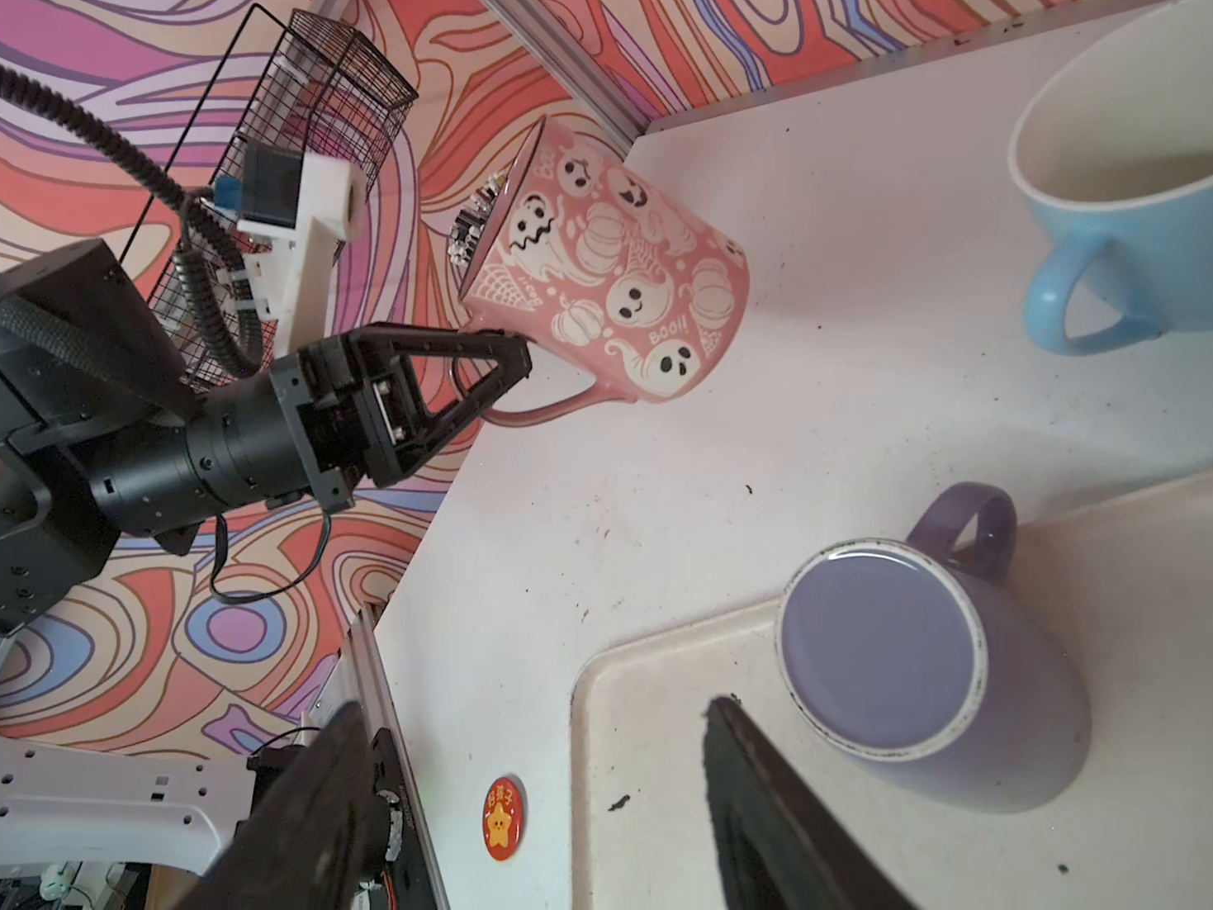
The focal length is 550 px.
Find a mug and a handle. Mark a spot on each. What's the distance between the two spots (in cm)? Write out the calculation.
Mug: at (918, 667), depth ≈ 19.1 cm
Handle: at (1062, 272), depth ≈ 20.0 cm
Offset in the image plane ≈ 14.3 cm
Depth offset = 20.0 - 19.1 = 0.9 cm
Straight-line distance = sqrt(offset in the image plane^2 + depth offset^2) = sqrt(14.3^2 + 0.9^2) = 14.3 cm
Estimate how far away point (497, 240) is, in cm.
22.5
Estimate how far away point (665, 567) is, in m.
0.406
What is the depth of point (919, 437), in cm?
30.6
